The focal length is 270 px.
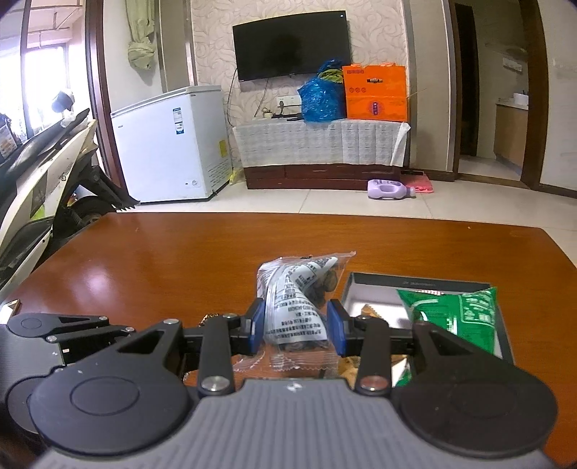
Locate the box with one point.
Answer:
(415, 284)

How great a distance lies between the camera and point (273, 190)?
2.10 m

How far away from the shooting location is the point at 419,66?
1.67 m

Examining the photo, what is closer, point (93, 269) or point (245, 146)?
point (93, 269)

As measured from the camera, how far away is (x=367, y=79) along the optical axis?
1.51 meters

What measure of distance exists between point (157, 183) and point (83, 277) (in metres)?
1.93

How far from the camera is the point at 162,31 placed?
1.93 metres

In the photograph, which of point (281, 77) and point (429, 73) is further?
point (281, 77)

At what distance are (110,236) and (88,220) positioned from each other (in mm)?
829

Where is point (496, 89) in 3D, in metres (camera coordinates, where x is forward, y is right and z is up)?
(2.391, 2.787, 2.046)

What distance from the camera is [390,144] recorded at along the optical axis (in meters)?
1.70

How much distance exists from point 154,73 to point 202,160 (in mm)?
1431

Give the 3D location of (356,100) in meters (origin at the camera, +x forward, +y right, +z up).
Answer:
(1.632, 0.452, 0.954)

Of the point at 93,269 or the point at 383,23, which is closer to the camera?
the point at 93,269

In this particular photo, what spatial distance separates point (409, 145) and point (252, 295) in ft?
7.13

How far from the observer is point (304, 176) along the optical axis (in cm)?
201.4

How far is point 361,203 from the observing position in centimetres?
175.8

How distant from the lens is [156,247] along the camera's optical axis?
1.640 ft
